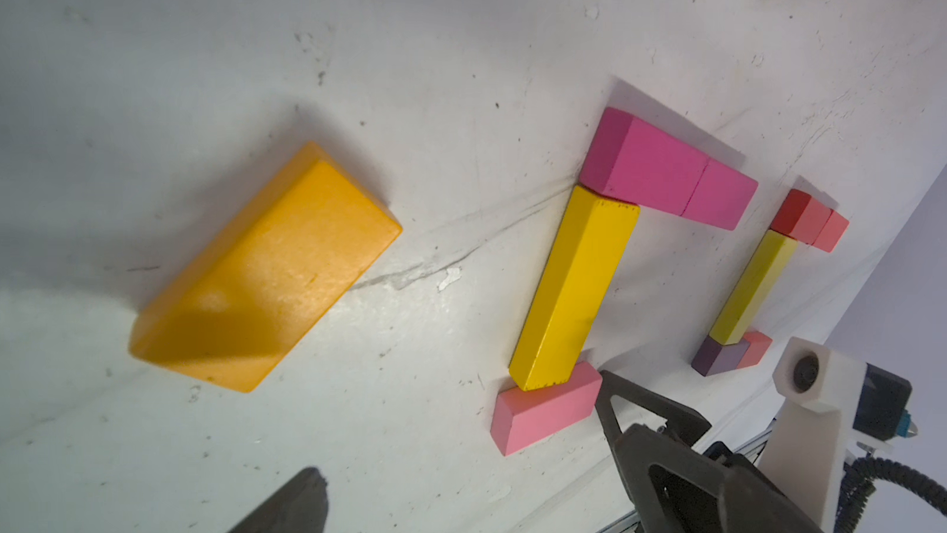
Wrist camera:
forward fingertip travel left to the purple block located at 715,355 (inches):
7
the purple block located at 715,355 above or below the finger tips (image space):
above
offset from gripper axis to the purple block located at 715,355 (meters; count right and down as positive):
[0.15, 0.11]
